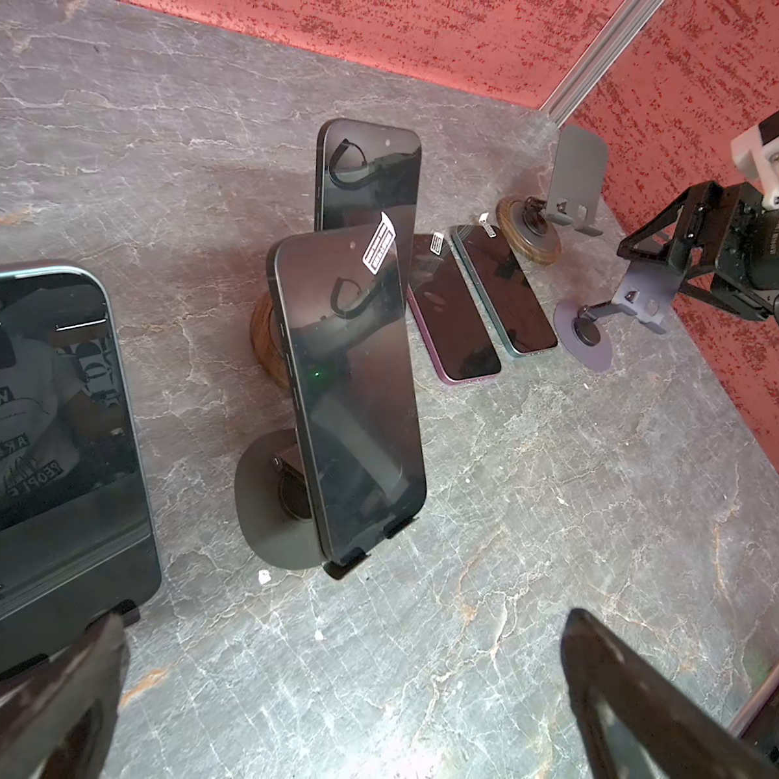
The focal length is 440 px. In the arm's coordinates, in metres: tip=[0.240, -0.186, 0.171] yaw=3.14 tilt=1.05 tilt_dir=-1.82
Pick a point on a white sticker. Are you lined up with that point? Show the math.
White sticker: at (372, 258)
Where the gripper would land if lowered straight down: (213, 654)
Offset right in the image ≈ 0.032 m
Offset up in the image ≈ 0.149 m
Image right, in the arm's axes = (cos(yaw), sin(yaw)) = (cos(3.14), sin(3.14)) = (-1.000, 0.002)
Image up, in the arm's axes = (-sin(yaw), cos(yaw)) = (-0.002, -1.000)
Move = offset right × image right + offset up × image up = 0.032 × (-1.000, 0.002) + 0.149 × (-0.002, -1.000) = (-0.032, -0.149) m
New position = tip + move = (0.240, -0.186) + (-0.032, -0.149) = (0.208, -0.335) m
Distance to move = √((-0.032)² + (-0.149)²) = 0.152 m
Lined up (within 0.02 m)? 0.152 ≥ 0.02, so no
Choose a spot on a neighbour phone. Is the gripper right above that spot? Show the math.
Neighbour phone: at (481, 247)
Where the gripper would land if lowered straight down: (213, 654)
Offset right in the image ≈ 0.228 m
Offset up in the image ≈ 0.348 m
Image right, in the arm's axes = (cos(yaw), sin(yaw)) = (cos(3.14), sin(3.14)) = (-1.000, 0.002)
Image up, in the arm's axes = (-sin(yaw), cos(yaw)) = (-0.002, -1.000)
Move = offset right × image right + offset up × image up = 0.228 × (-1.000, 0.002) + 0.348 × (-0.002, -1.000) = (-0.229, -0.348) m
New position = tip + move = (0.240, -0.186) + (-0.229, -0.348) = (0.011, -0.534) m
Distance to move = √((-0.229)² + (-0.348)²) = 0.417 m
Lined up (within 0.02 m)? 0.417 ≥ 0.02, so no
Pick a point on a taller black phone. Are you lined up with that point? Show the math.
Taller black phone: at (369, 155)
Where the gripper would land if lowered straight down: (213, 654)
Offset right in the image ≈ 0.033 m
Offset up in the image ≈ 0.221 m
Image right, in the arm's axes = (cos(yaw), sin(yaw)) = (cos(3.14), sin(3.14)) = (-1.000, 0.002)
Image up, in the arm's axes = (-sin(yaw), cos(yaw)) = (-0.002, -1.000)
Move = offset right × image right + offset up × image up = 0.033 × (-1.000, 0.002) + 0.221 × (-0.002, -1.000) = (-0.033, -0.221) m
New position = tip + move = (0.240, -0.186) + (-0.033, -0.221) = (0.207, -0.407) m
Distance to move = √((-0.033)² + (-0.221)²) = 0.223 m
Lined up (within 0.02 m)? 0.223 ≥ 0.02, so no
